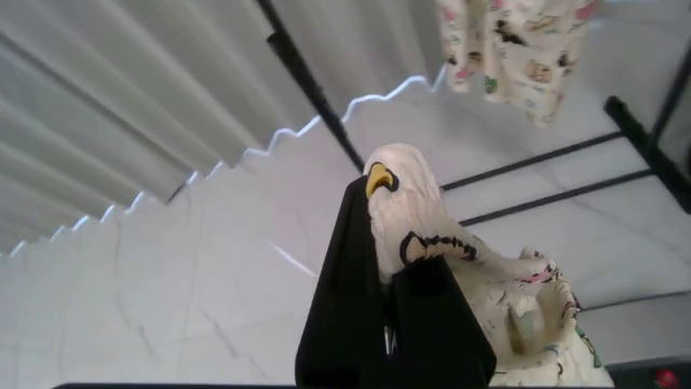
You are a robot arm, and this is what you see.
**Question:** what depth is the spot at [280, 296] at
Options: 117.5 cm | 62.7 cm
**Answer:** 117.5 cm

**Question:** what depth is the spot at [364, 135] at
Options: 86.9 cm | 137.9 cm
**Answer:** 137.9 cm

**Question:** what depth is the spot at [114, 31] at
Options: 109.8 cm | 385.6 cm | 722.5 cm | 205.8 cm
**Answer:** 109.8 cm

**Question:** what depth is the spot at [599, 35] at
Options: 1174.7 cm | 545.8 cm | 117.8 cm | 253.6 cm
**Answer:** 117.8 cm

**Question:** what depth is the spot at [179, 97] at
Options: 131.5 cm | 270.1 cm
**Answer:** 131.5 cm

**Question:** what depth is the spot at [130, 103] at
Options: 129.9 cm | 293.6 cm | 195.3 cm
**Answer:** 129.9 cm

